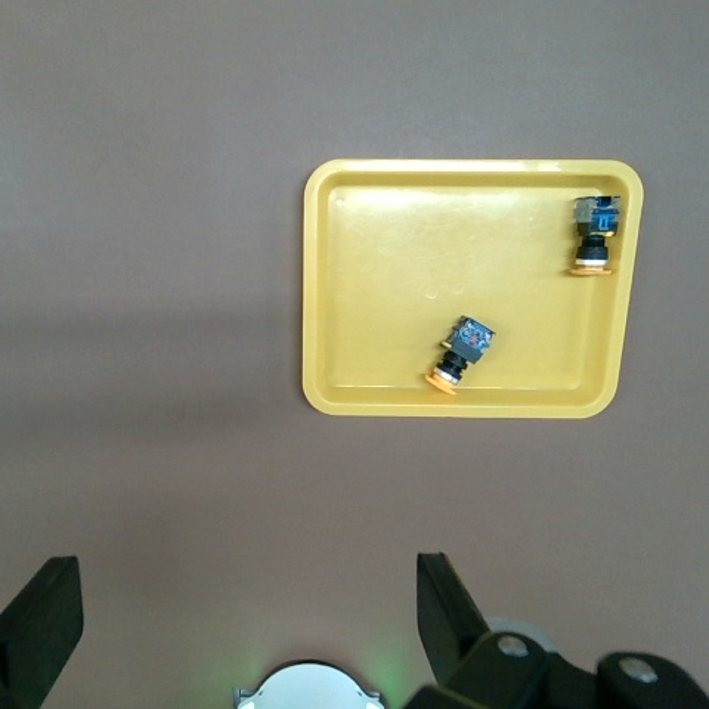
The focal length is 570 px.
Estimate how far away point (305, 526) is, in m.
0.676
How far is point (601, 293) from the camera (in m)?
0.595
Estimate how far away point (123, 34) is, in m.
0.562
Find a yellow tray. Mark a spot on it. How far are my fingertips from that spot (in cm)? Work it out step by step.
Where the fingertips would meet: at (249, 565), depth ≈ 16.4 cm
Yellow tray: at (417, 244), depth ≈ 59.8 cm
Ahead = object depth - fingertip depth = 59.8 - 16.4 = 43.4 cm
Right of the fingertips ≈ 14.7 cm
Down from the fingertips ≈ -17.7 cm
Straight-line distance = sqrt(ahead^2 + right^2 + down^2) = sqrt(43.4^2 + 14.7^2 + (-17.7)^2) = 49.1 cm
